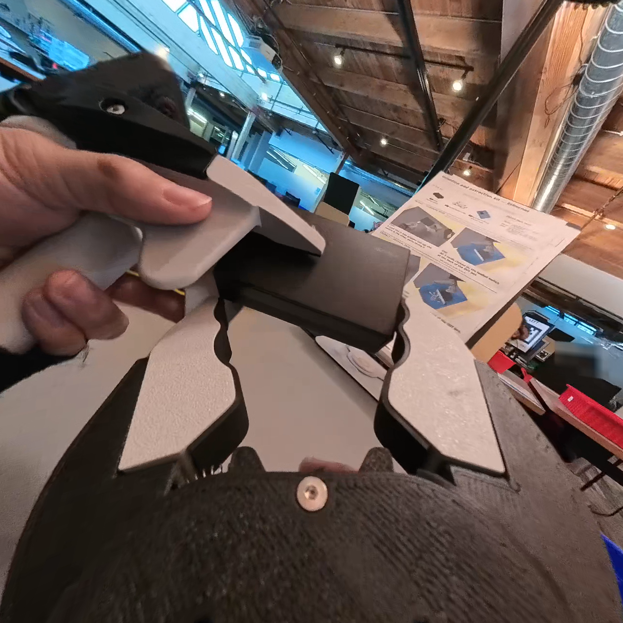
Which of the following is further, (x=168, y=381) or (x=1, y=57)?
(x=1, y=57)

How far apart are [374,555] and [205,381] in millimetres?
58

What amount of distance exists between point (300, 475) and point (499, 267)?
0.576 m

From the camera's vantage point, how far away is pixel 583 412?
1308 mm

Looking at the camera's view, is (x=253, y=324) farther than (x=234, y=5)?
No

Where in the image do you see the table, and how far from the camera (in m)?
(286, 387), 0.400 m

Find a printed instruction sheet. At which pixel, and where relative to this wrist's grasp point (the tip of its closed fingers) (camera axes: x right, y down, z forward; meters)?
[471, 256], offset (0.316, -0.101, 0.370)

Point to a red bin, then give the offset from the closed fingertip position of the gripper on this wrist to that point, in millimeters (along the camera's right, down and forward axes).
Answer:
[590,414], offset (1379, 519, 1148)

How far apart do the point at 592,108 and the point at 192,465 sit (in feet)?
10.940

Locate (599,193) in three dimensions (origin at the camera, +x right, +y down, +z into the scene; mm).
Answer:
(4287, -1759, 3887)

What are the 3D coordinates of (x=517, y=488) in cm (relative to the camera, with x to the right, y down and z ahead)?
(4.3, 3.7, 5.5)

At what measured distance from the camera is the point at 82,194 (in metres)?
0.090

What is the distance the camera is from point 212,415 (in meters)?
0.068

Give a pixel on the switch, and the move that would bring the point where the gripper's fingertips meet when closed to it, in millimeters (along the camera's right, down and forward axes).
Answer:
[340, 280], offset (13, -6, -25)

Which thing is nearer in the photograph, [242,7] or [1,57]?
[1,57]

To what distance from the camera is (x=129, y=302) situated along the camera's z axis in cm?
13.7

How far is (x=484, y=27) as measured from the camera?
271.3cm

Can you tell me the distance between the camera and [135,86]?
144 mm

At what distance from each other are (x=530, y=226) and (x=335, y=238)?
59.7 cm

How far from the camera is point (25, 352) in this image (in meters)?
0.100

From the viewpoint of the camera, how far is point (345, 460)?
1.104ft
